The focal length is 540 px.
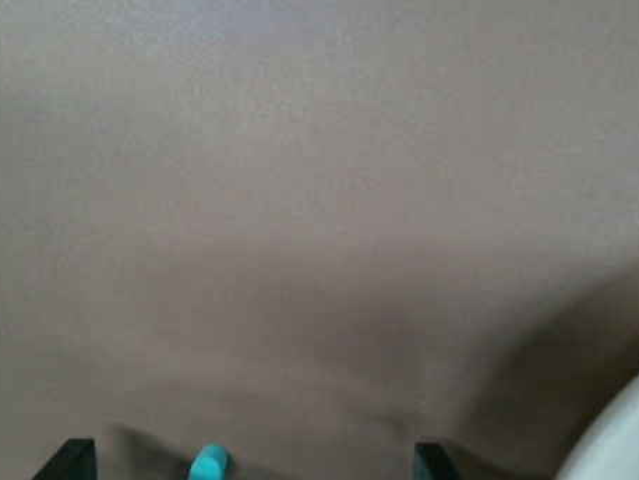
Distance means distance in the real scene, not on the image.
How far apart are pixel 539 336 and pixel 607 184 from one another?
43 millimetres

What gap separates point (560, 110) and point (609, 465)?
8.8 centimetres

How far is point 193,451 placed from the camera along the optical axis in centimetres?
15.7

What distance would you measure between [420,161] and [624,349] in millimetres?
74

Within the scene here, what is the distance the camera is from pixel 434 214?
0.477 ft

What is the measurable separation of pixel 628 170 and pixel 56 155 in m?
0.15

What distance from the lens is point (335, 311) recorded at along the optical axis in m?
0.15

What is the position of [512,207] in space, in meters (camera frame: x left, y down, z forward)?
(-0.051, -0.009, 0.144)

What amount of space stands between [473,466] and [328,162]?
3.71 inches

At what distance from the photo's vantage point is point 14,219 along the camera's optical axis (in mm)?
151

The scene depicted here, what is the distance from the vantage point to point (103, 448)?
15.8cm

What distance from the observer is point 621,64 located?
0.457 feet

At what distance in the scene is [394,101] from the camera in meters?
0.14

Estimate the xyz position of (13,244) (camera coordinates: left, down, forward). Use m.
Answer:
(0.089, 0.001, 0.152)

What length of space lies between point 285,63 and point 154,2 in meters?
0.04

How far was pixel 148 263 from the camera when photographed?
15.1 centimetres

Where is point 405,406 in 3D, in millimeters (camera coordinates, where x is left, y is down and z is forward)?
(-24, 47, 151)

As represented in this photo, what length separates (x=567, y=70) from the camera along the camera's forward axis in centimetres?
14.0
